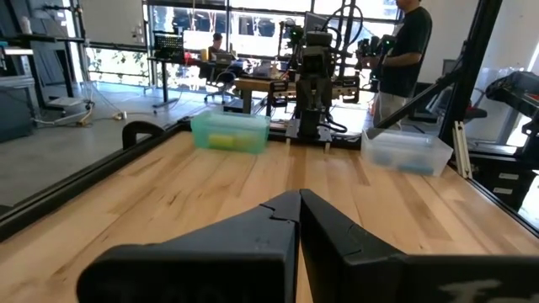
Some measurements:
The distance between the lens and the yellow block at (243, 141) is 656 millimeters.
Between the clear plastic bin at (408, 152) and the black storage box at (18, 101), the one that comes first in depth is the clear plastic bin.
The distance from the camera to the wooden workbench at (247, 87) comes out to 1963 millimeters.
